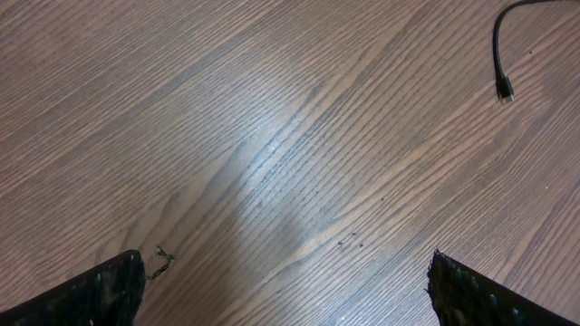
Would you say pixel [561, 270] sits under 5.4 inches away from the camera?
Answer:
No
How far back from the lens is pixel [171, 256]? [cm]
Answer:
27.9 centimetres
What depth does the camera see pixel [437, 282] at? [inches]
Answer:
3.6 inches
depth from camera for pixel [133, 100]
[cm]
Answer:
28.7 centimetres
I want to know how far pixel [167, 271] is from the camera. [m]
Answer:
0.277 metres
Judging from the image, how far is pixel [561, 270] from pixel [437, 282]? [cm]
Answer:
37.9 centimetres
